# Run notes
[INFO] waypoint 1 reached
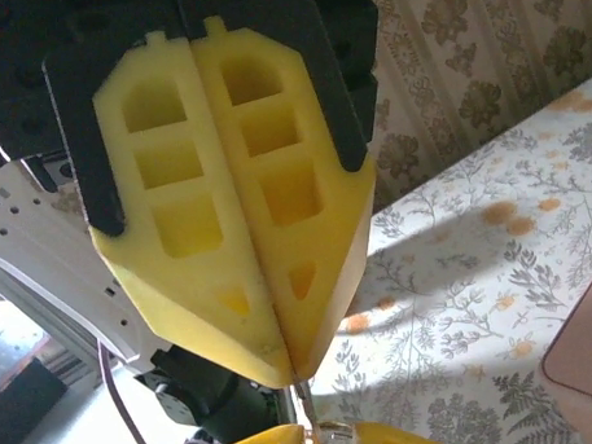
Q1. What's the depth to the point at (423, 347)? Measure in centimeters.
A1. About 47.1 cm.

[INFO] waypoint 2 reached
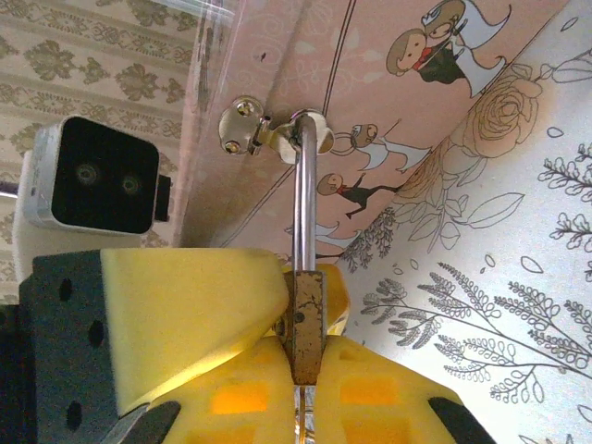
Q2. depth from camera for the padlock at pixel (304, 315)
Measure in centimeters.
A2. About 8.0 cm.

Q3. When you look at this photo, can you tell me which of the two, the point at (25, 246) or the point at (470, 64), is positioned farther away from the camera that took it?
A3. That's the point at (25, 246).

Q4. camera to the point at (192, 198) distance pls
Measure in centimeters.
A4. Around 13.2 cm.

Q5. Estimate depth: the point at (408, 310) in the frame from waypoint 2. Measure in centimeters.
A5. Approximately 14.3 cm.

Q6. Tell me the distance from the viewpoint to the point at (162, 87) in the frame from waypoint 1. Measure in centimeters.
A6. 9.5 cm from the camera.

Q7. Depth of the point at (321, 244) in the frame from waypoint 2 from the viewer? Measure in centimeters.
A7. Estimated at 18.4 cm.

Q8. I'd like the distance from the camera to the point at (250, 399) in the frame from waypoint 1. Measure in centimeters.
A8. 47.5 cm from the camera.

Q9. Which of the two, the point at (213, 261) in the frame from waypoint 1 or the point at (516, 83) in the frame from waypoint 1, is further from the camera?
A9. The point at (516, 83) in the frame from waypoint 1 is further.

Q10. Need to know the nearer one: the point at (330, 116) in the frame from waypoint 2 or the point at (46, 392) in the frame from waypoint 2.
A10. The point at (46, 392) in the frame from waypoint 2 is closer to the camera.

